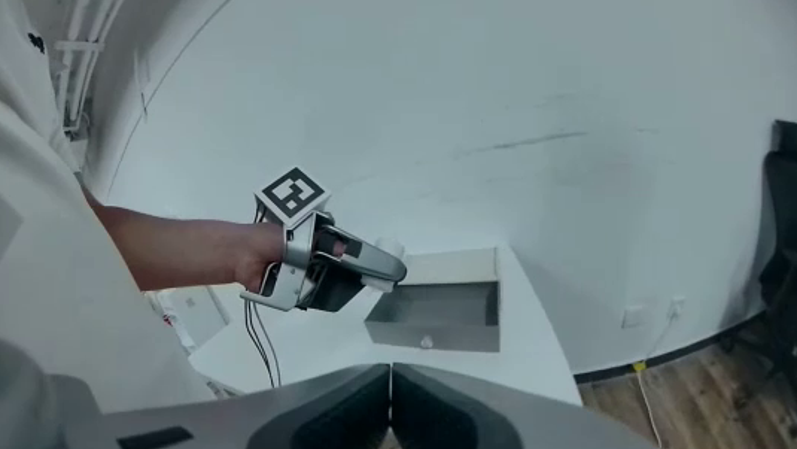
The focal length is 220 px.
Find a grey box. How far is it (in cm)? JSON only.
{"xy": [458, 316], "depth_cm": 35.6}
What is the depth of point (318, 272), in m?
0.25
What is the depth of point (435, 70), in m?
0.51
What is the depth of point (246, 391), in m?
0.31
